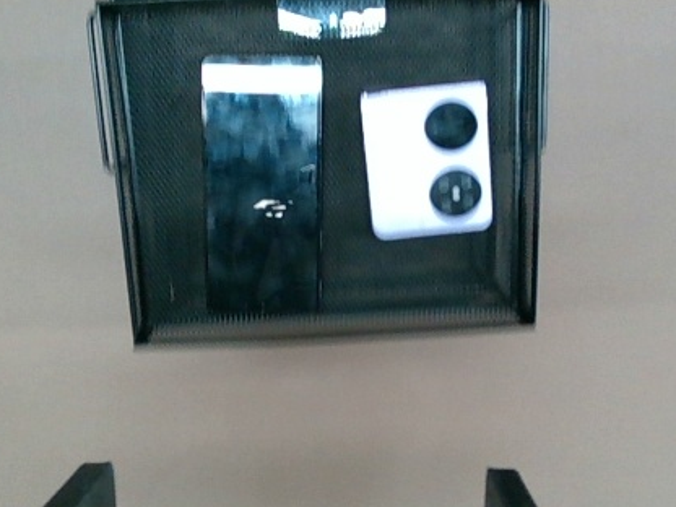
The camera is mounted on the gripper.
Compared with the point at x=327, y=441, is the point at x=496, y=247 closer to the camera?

yes

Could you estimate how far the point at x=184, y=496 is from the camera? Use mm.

567

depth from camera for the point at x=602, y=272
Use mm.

544

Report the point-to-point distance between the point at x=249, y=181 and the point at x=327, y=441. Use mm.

281

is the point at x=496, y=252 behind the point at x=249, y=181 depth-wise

yes

